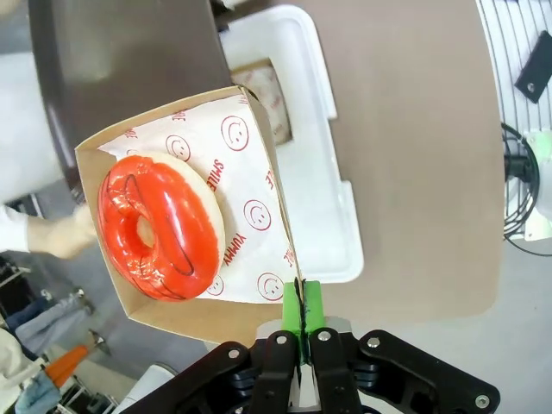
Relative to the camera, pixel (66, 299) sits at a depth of 2.73 meters.
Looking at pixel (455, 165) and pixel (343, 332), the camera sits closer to pixel (343, 332).
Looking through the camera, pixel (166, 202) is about 0.15 meters away.
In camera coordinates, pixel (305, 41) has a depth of 0.41 meters.
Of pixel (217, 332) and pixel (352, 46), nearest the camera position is pixel (217, 332).
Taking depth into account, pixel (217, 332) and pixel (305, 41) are 0.40 meters apart.
